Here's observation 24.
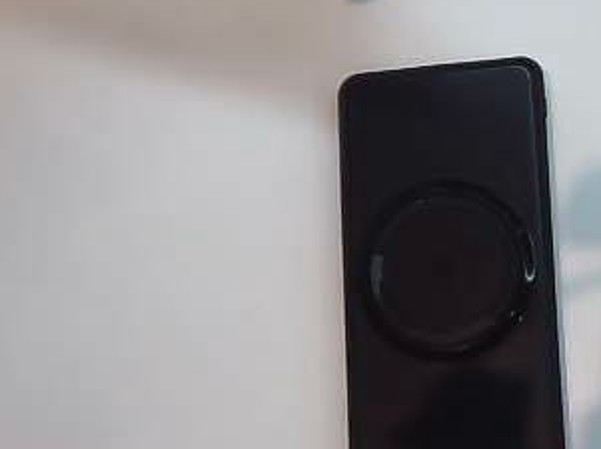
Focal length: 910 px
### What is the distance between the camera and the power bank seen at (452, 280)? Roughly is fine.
around 285 millimetres

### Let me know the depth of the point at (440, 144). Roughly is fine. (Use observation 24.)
around 296 millimetres

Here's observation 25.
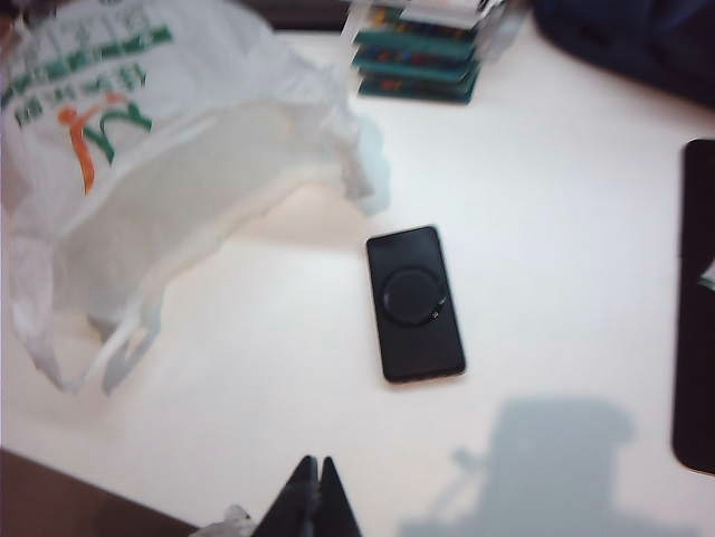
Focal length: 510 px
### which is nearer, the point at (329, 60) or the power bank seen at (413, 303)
the power bank seen at (413, 303)

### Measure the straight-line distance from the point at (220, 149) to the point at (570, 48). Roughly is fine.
around 392 millimetres

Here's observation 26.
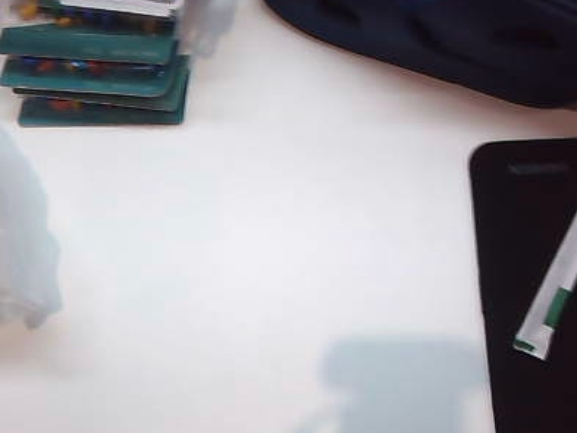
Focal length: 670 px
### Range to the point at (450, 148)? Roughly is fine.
around 471 millimetres

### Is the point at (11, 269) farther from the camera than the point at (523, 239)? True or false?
false

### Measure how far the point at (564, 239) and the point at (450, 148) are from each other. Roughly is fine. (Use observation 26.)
around 95 millimetres

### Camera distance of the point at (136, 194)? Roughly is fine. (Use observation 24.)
around 347 millimetres

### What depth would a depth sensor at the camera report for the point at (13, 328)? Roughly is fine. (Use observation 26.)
around 439 millimetres

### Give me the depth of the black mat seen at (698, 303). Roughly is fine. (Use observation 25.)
around 407 millimetres

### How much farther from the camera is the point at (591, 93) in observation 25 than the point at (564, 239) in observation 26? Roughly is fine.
81 millimetres

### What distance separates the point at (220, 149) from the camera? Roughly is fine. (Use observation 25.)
around 577 millimetres

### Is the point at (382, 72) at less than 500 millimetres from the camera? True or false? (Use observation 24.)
true

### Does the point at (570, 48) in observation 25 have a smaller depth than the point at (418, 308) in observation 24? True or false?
false

